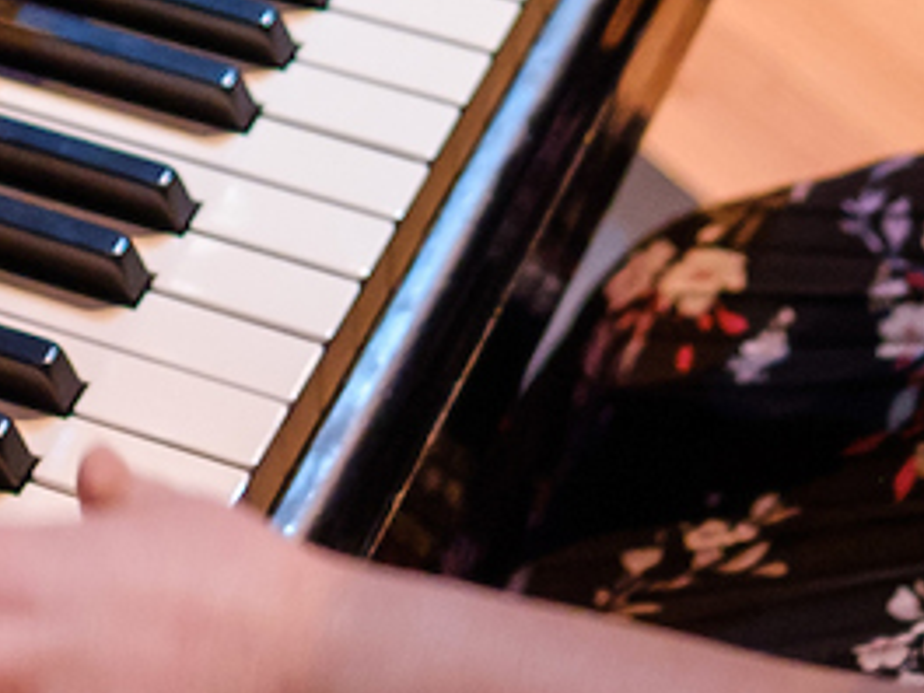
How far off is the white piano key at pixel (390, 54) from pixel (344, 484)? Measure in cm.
12
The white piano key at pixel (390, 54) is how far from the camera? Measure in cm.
82
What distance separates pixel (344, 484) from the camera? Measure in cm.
75
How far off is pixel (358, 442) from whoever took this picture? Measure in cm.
75
